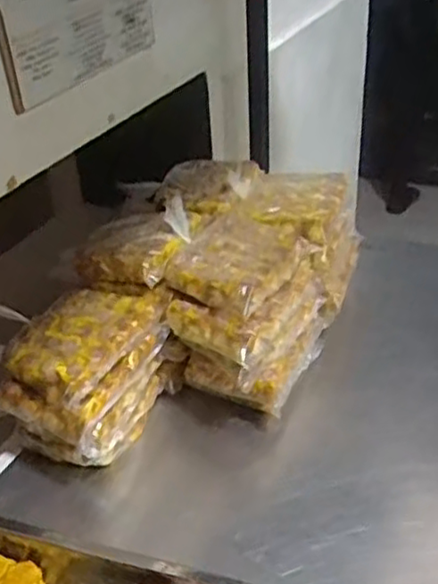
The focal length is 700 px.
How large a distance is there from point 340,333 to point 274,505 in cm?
29.5

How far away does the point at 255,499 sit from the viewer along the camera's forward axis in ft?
2.312

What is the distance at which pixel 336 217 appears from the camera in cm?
86.7

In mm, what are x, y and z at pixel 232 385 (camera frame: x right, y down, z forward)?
(15, 103, 766)

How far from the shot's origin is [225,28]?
104.3 centimetres

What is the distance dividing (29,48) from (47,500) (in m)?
0.461

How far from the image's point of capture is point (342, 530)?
2.131 feet

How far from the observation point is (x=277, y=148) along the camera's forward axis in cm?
168.8

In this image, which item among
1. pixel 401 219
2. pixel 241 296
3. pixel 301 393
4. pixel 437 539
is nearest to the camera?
pixel 437 539

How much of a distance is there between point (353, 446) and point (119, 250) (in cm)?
32.6

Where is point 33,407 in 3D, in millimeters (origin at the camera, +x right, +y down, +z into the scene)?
(-184, 115, 677)

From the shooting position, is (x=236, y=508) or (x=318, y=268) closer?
(x=236, y=508)

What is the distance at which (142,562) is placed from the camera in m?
0.572

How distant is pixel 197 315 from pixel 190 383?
0.347ft

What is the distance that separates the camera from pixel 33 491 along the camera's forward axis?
2.277ft

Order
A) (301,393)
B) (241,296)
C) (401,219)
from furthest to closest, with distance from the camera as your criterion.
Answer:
(401,219), (301,393), (241,296)

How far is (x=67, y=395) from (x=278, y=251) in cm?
28.0

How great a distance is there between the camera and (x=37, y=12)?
27.68 inches

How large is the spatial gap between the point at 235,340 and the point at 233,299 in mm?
43

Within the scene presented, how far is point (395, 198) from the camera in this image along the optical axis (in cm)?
285.2

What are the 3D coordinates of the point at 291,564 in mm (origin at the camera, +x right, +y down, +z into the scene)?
(65, 247, 628)

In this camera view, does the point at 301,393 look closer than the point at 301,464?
No
